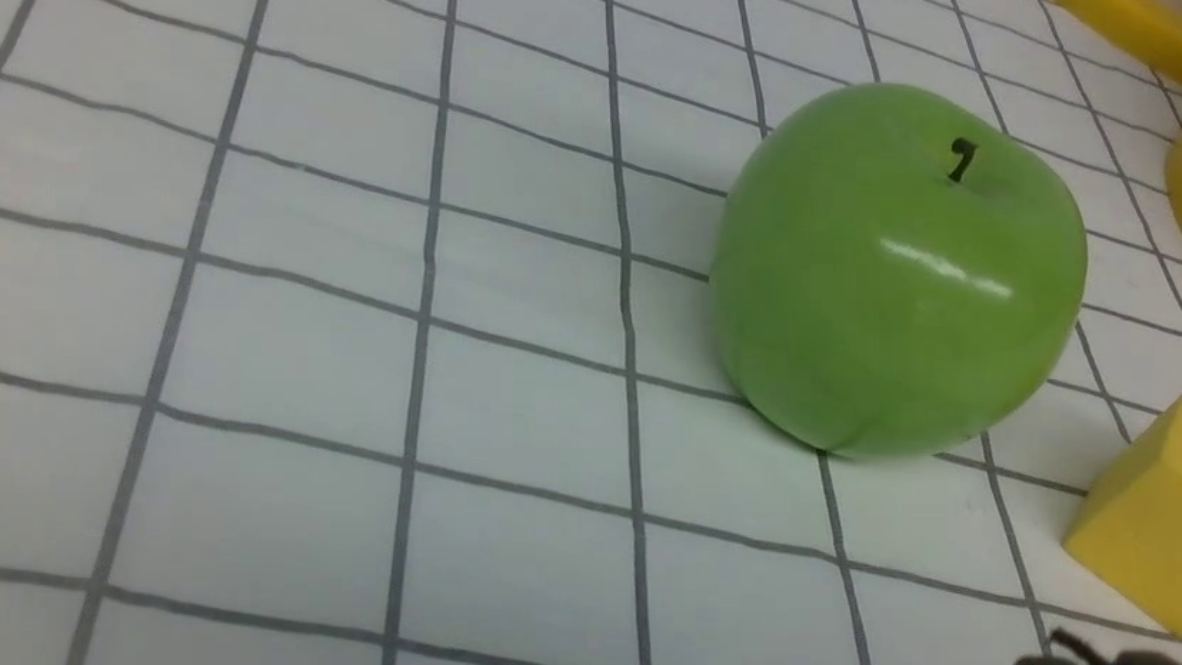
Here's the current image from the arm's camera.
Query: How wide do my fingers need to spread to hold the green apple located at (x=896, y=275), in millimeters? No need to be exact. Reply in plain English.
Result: It measures about 73 mm.
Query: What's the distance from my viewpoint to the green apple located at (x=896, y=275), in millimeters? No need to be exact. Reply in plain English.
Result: It's roughly 243 mm from the lens.
